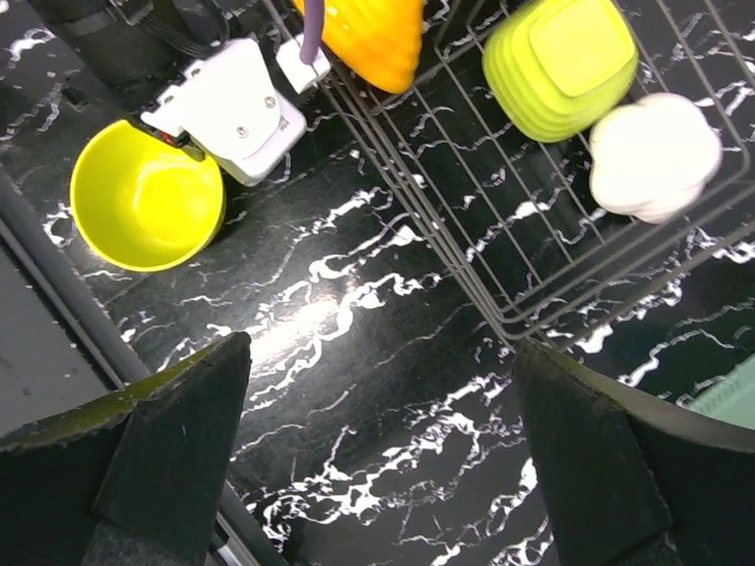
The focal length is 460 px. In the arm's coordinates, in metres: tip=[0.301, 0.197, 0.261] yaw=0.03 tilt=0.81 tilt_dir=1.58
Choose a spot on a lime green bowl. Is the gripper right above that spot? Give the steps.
Lime green bowl: at (559, 61)
Spot straight below the gripper: (375, 292)
Gap right in the image ≈ 0.128 m
Gap up in the image ≈ 0.163 m
Image right, in the arm's axes = (cos(yaw), sin(yaw)) = (cos(0.03), sin(0.03)) = (1.000, 0.030)
Image up, in the arm's axes = (-sin(yaw), cos(yaw)) = (-0.030, 1.000)
Move = gap right × image right + gap up × image up = 0.128 × (1.000, 0.030) + 0.163 × (-0.030, 1.000) = (0.123, 0.167) m
New position = tip + move = (0.301, 0.197) + (0.123, 0.167) = (0.424, 0.364) m
Distance to move = √(0.123² + 0.167²) = 0.207 m
Lined up (within 0.02 m)? 0.207 ≥ 0.02, so no
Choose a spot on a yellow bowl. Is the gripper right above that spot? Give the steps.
Yellow bowl: at (148, 205)
Spot straight below the gripper: (375, 292)
Gap right in the image ≈ -0.185 m
Gap up in the image ≈ 0.075 m
Image right, in the arm's axes = (cos(yaw), sin(yaw)) = (cos(0.03), sin(0.03)) = (1.000, 0.030)
Image up, in the arm's axes = (-sin(yaw), cos(yaw)) = (-0.030, 1.000)
Move = gap right × image right + gap up × image up = -0.185 × (1.000, 0.030) + 0.075 × (-0.030, 1.000) = (-0.187, 0.069) m
New position = tip + move = (0.301, 0.197) + (-0.187, 0.069) = (0.114, 0.266) m
Distance to move = √((-0.187)² + 0.069²) = 0.199 m
Lined up (within 0.02 m)? 0.199 ≥ 0.02, so no
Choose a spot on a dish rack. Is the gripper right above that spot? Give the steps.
Dish rack: at (499, 201)
Spot straight below the gripper: (375, 292)
Gap right in the image ≈ 0.106 m
Gap up in the image ≈ 0.078 m
Image right, in the arm's axes = (cos(yaw), sin(yaw)) = (cos(0.03), sin(0.03)) = (1.000, 0.030)
Image up, in the arm's axes = (-sin(yaw), cos(yaw)) = (-0.030, 1.000)
Move = gap right × image right + gap up × image up = 0.106 × (1.000, 0.030) + 0.078 × (-0.030, 1.000) = (0.104, 0.081) m
New position = tip + move = (0.301, 0.197) + (0.104, 0.081) = (0.405, 0.278) m
Distance to move = √(0.104² + 0.081²) = 0.132 m
Lined up (within 0.02 m)? 0.132 ≥ 0.02, so no
